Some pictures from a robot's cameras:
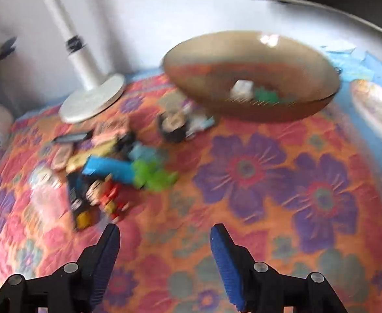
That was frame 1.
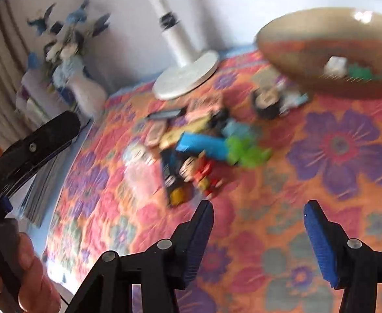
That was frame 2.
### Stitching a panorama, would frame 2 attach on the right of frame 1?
no

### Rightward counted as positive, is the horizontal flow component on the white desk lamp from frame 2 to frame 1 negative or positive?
negative

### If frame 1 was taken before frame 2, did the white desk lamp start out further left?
yes

